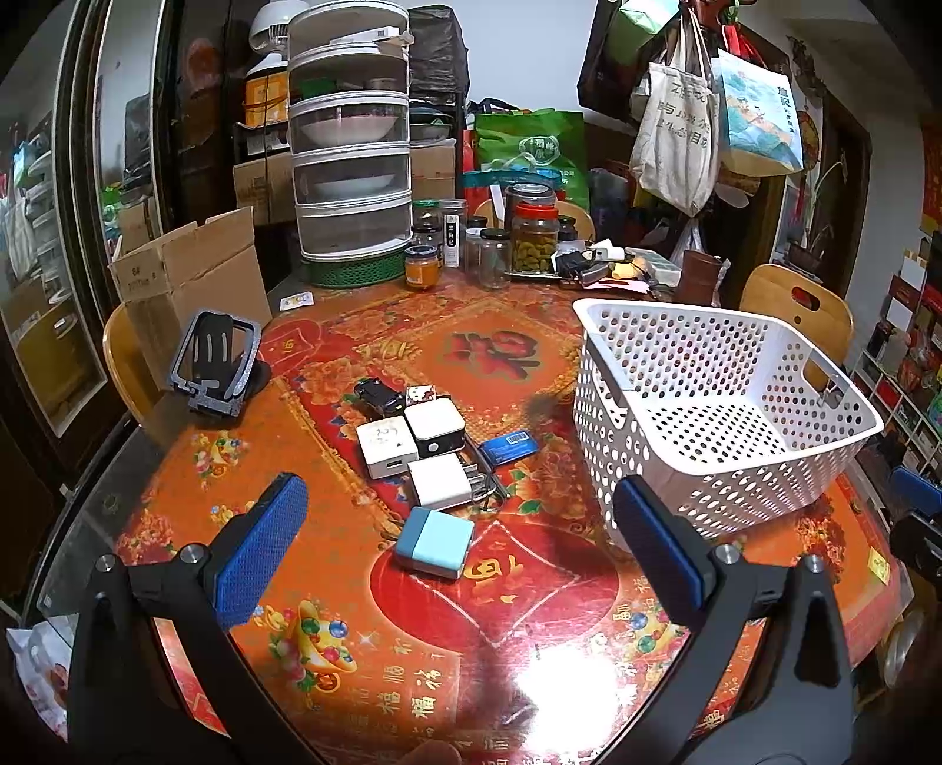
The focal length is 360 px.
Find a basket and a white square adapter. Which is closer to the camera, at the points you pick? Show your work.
Basket: pixel (701, 402), depth: about 37.4 cm
White square adapter: pixel (387, 442), depth: about 31.2 cm
Comparison: 31.2 < 37.4
Closer to the camera: white square adapter
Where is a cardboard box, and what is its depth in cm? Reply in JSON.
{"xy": [263, 182], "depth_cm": 93.2}
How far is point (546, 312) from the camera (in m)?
0.595
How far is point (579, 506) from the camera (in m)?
0.285
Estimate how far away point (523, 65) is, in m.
1.067
